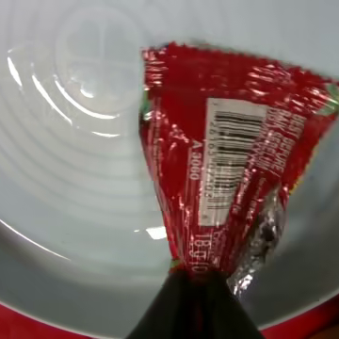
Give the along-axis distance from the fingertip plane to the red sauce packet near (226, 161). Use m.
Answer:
0.005 meters.
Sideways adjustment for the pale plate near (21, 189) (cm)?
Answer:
Left: 6.5 centimeters.
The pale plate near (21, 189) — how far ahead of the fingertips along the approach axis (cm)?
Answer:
2.7 centimeters.
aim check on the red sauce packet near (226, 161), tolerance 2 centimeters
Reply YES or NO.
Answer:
NO.
